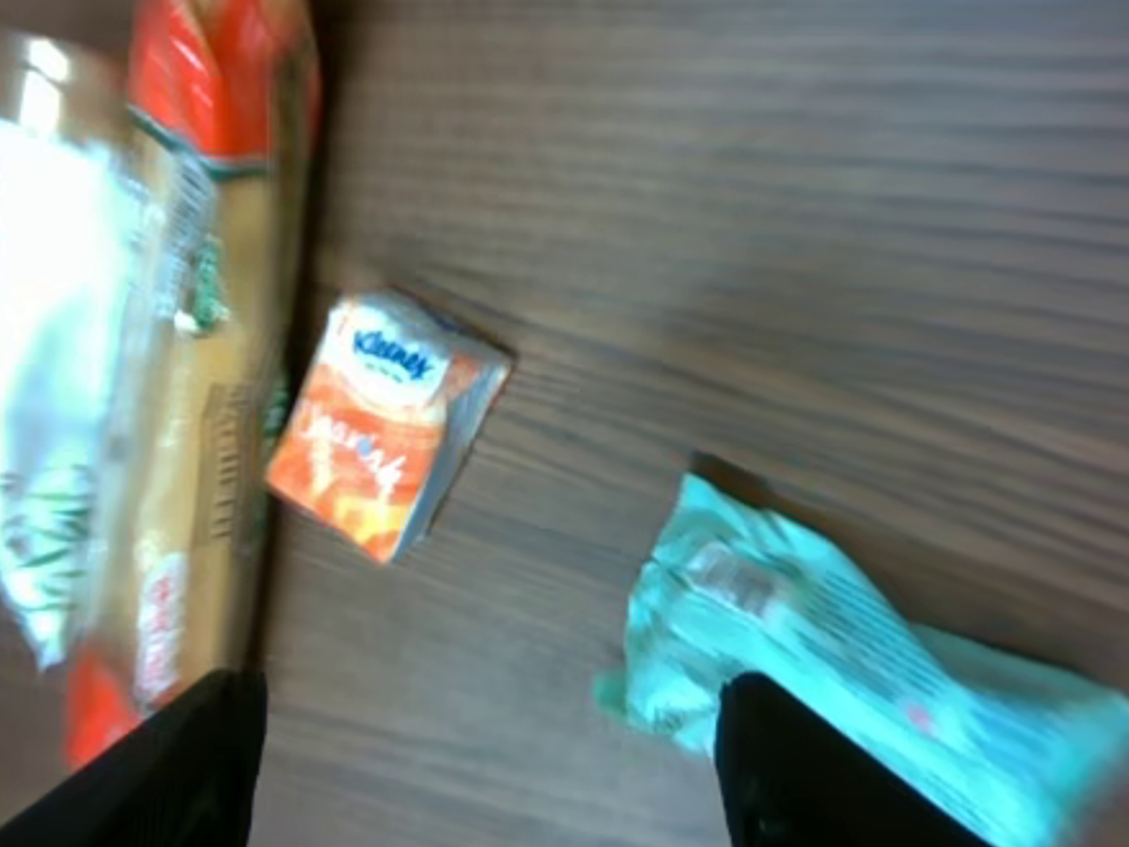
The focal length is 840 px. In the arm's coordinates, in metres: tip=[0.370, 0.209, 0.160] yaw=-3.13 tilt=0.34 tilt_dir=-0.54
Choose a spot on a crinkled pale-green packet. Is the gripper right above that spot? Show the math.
Crinkled pale-green packet: pixel (996, 732)
Where the gripper would land: (657, 395)
Error right in the image ≈ 0.094 m
Error up in the image ≈ -0.074 m
Image right, in the arm's axes = (cos(yaw), sin(yaw)) = (cos(-3.13), sin(-3.13)) = (-1.000, -0.012)
Image up, in the arm's axes = (-sin(yaw), cos(yaw)) = (0.012, -1.000)
Move = error right × image right + error up × image up = 0.094 × (-1.000, -0.012) + (-0.074) × (0.012, -1.000) = (-0.095, 0.073) m
New position = tip + move = (0.370, 0.209) + (-0.095, 0.073) = (0.275, 0.282) m
Length of the move = √((-0.095)² + 0.073²) = 0.120 m
Lined up (within 0.02 m)? 0.120 ≥ 0.02, so no
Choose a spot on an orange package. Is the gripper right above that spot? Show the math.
Orange package: pixel (404, 381)
Where the gripper would land: (657, 395)
Error right in the image ≈ -0.070 m
Error up in the image ≈ 0.006 m
Image right, in the arm's axes = (cos(yaw), sin(yaw)) = (cos(-3.13), sin(-3.13)) = (-1.000, -0.012)
Image up, in the arm's axes = (-sin(yaw), cos(yaw)) = (0.012, -1.000)
Move = error right × image right + error up × image up = -0.070 × (-1.000, -0.012) + 0.006 × (0.012, -1.000) = (0.070, -0.005) m
New position = tip + move = (0.370, 0.209) + (0.070, -0.005) = (0.440, 0.204) m
Length of the move = √(0.070² + (-0.005)²) = 0.070 m
Lined up (within 0.02 m)? 0.070 ≥ 0.02, so no
